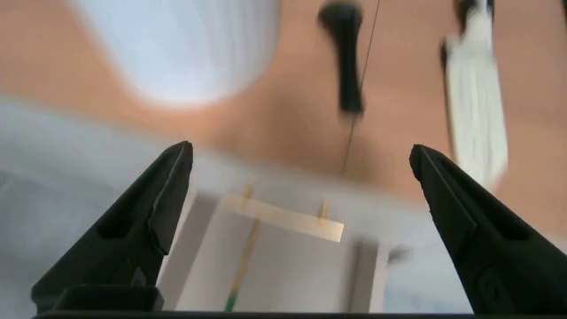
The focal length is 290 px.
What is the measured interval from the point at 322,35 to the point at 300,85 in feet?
0.25

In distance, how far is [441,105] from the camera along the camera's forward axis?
11.89 inches

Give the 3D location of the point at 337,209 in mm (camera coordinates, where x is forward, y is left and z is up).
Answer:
(381, -73, -67)

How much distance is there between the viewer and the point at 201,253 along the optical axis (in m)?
0.59

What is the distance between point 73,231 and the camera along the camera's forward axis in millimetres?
964

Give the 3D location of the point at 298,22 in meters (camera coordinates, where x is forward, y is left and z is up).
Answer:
(0.333, -0.018, 0.156)

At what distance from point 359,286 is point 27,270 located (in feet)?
3.40

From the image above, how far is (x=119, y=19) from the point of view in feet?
0.61

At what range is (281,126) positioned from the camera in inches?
10.91

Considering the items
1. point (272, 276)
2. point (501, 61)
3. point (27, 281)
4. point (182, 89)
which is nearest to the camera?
point (182, 89)

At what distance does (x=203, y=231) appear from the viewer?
590 millimetres

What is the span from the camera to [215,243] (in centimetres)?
60.8

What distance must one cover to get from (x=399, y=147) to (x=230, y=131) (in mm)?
159

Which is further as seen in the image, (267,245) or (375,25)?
(267,245)

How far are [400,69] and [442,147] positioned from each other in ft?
0.33

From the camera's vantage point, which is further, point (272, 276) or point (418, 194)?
point (272, 276)

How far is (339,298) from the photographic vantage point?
1.913 feet

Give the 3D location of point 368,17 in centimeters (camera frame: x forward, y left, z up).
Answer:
(35.5, -10.6, 17.3)

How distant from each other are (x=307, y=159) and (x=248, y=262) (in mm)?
412

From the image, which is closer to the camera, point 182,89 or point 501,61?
point 182,89

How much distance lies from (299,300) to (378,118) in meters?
0.44

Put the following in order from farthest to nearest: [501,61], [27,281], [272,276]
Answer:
[27,281] → [272,276] → [501,61]

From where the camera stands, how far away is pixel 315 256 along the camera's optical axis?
24.27 inches
